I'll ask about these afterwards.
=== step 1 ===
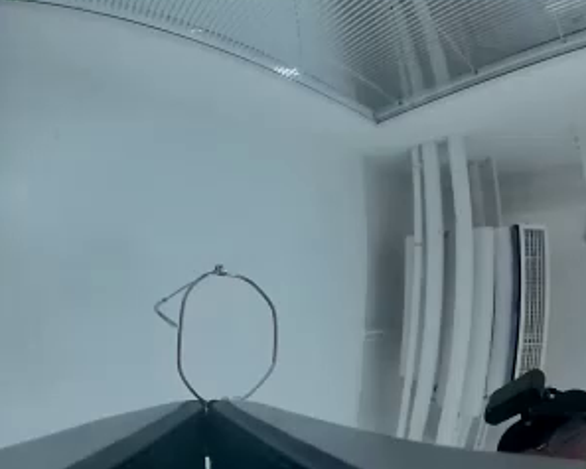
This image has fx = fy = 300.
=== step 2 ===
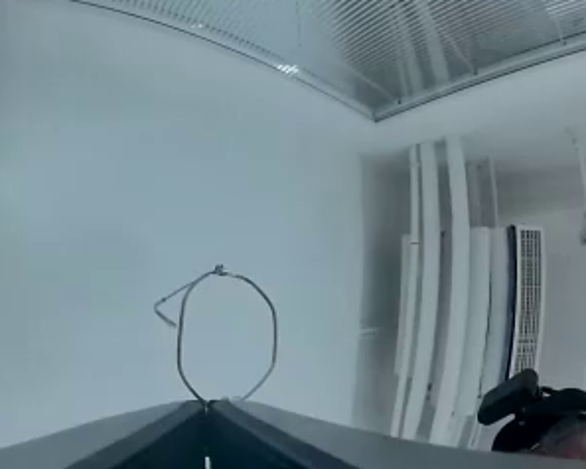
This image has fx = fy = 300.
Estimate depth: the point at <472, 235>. 141.3 centimeters
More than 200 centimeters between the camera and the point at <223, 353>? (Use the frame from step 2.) No
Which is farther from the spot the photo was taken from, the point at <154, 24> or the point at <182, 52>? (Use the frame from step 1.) The point at <182, 52>
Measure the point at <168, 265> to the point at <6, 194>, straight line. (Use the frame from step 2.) 58.4 centimeters
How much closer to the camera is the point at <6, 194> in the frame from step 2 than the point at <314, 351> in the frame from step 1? 74.3 centimeters
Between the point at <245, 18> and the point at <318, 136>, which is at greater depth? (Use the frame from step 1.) The point at <318, 136>
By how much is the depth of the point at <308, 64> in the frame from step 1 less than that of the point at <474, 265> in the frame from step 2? 34.8 centimeters
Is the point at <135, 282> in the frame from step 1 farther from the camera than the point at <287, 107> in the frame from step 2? No
